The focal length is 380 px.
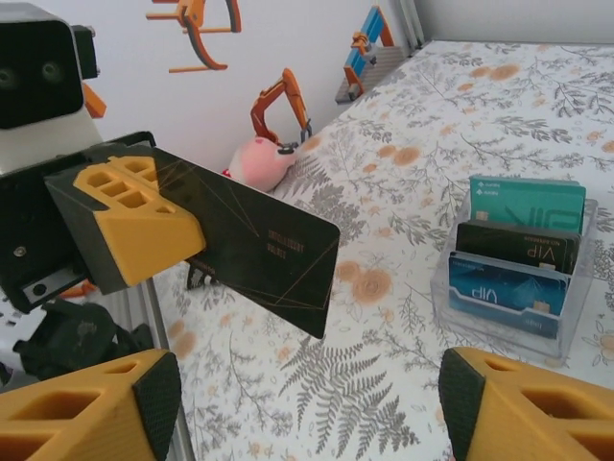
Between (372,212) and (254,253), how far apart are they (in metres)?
0.376

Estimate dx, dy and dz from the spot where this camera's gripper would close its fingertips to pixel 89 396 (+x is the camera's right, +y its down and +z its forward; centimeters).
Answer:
(-4.2, -0.3, -2.3)

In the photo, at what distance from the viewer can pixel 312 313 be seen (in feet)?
0.455

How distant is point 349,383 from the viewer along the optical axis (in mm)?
357

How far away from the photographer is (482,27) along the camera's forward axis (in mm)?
711

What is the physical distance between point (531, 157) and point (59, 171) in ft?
1.503

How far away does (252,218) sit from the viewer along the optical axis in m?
0.135

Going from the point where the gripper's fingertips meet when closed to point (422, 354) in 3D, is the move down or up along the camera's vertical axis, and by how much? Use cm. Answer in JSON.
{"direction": "down", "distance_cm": 7.9}

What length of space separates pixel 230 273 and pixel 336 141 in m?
0.550

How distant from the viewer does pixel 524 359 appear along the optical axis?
0.982 feet

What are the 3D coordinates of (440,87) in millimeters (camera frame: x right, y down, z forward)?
(220, -235, 623)

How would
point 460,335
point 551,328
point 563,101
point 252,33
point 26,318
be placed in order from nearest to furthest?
point 551,328, point 460,335, point 26,318, point 563,101, point 252,33

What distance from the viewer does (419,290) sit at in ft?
1.279

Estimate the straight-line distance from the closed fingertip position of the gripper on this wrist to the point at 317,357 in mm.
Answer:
316

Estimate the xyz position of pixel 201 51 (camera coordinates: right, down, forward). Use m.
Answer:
(-0.184, -0.308, 0.651)

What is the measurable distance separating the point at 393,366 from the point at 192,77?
57.7 centimetres

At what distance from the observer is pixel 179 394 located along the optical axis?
9.6 cm

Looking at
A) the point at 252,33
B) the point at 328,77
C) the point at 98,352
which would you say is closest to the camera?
the point at 98,352

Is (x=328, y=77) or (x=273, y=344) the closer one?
(x=273, y=344)

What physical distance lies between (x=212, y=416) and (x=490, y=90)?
0.572m

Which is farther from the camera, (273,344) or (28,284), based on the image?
(273,344)

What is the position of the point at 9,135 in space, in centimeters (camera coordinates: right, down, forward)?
(-13.2, -4.1, 16.6)

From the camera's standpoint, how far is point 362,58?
0.797 m

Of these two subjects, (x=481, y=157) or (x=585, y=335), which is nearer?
(x=585, y=335)

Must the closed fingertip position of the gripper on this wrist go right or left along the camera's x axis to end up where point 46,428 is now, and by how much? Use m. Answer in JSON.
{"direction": "left", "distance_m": 0.042}

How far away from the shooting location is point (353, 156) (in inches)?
24.20

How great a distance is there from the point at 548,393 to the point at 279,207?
86 millimetres
